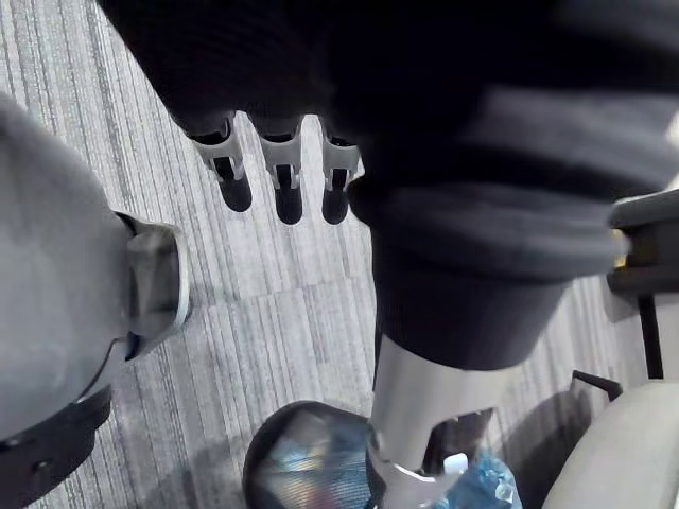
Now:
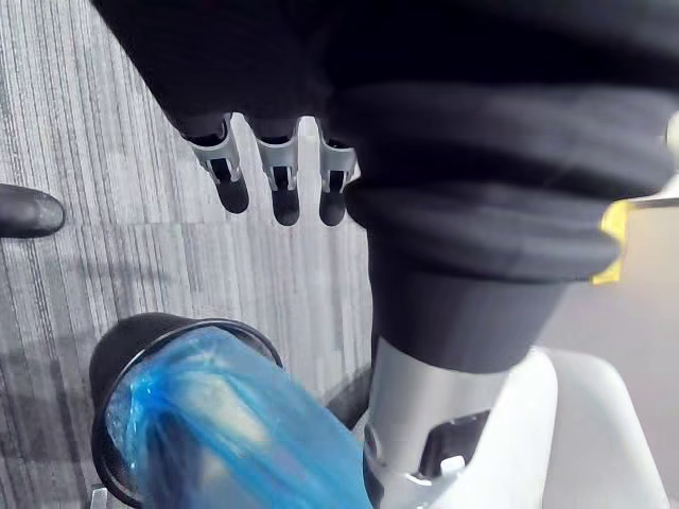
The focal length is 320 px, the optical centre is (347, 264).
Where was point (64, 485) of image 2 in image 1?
out of view
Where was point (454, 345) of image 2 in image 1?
on the gripper
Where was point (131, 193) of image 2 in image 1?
[264, 266]
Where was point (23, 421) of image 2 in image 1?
out of view
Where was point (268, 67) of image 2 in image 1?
on the gripper
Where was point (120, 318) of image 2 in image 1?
[264, 418]
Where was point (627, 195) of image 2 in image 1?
on the gripper
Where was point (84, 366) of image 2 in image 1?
[231, 486]
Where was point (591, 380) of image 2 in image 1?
out of view
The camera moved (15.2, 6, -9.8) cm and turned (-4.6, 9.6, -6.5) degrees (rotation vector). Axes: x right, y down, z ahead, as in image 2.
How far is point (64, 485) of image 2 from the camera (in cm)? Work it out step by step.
In image 1: out of view, so can't triangulate
Estimated depth ≈ 44.3 cm
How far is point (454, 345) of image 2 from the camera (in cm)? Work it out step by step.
In image 1: it moves with the camera, so can't triangulate
Estimated depth ≈ 6.4 cm
